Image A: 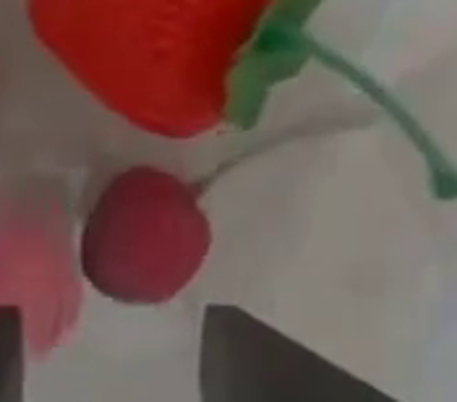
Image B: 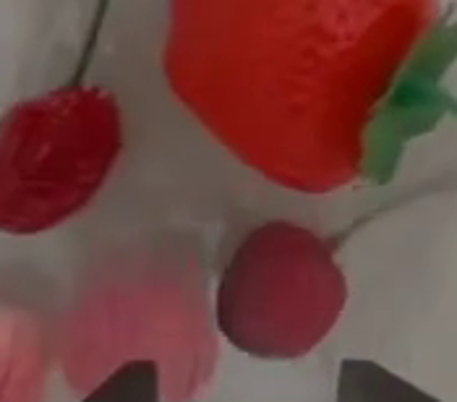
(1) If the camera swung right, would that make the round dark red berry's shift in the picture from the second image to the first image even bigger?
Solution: yes
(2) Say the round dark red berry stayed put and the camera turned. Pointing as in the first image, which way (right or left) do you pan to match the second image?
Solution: left
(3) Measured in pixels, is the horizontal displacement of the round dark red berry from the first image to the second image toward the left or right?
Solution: right
